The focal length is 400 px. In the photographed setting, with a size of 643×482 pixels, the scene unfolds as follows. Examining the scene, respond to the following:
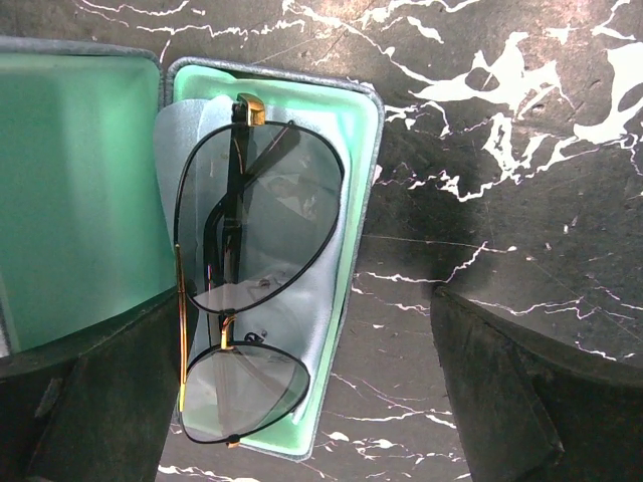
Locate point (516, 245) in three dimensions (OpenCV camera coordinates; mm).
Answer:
(71, 1, 138)

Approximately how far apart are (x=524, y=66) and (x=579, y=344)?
0.346 ft

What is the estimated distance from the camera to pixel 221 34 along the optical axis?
12.6cm

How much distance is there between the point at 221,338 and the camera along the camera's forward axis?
0.447 feet

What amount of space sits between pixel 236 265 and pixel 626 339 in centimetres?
14.7

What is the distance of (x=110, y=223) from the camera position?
0.378 feet

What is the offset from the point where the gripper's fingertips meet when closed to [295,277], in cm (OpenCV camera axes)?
(-0.4, -0.7, -1.4)

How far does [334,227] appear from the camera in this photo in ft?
0.444

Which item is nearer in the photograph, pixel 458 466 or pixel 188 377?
pixel 188 377

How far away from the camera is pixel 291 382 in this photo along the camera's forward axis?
0.502 ft

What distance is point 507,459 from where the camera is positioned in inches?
3.47

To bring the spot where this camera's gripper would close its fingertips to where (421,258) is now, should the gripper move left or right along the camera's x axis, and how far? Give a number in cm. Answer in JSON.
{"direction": "right", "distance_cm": 4.2}

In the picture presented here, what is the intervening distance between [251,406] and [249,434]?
0.054ft

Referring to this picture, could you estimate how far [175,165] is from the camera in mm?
129

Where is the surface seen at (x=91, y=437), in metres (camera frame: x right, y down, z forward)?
(-0.046, 0.040, 0.081)

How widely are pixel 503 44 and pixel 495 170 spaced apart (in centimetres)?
3.7

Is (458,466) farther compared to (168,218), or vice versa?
(458,466)

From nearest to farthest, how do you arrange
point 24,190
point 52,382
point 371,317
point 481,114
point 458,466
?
1. point 52,382
2. point 24,190
3. point 481,114
4. point 371,317
5. point 458,466

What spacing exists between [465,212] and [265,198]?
6.9cm

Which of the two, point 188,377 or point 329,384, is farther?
point 329,384

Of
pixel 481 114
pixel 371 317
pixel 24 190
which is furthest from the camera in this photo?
pixel 371 317

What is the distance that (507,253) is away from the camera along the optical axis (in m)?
0.140

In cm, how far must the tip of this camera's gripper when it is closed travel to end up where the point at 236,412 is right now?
5.4

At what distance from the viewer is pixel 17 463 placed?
6.5 cm

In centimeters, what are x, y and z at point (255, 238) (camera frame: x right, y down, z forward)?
(-2.0, -0.2, 13.4)

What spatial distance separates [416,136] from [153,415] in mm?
117

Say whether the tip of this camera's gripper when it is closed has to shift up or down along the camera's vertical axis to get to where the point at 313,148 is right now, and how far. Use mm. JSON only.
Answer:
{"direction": "up", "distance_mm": 50}
